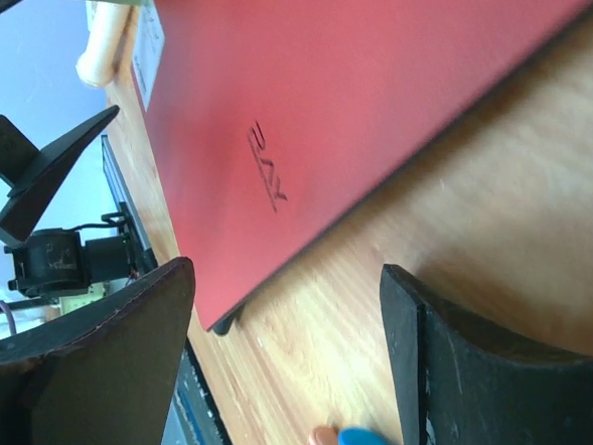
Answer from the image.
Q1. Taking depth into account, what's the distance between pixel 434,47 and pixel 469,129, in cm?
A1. approx. 2.7 cm

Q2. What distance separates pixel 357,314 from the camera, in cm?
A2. approx. 18.2 cm

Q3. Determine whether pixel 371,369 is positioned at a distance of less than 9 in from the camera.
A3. yes

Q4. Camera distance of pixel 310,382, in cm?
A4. approx. 22.6 cm

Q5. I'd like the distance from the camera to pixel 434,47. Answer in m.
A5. approx. 0.108 m

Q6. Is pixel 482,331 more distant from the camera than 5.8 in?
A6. no

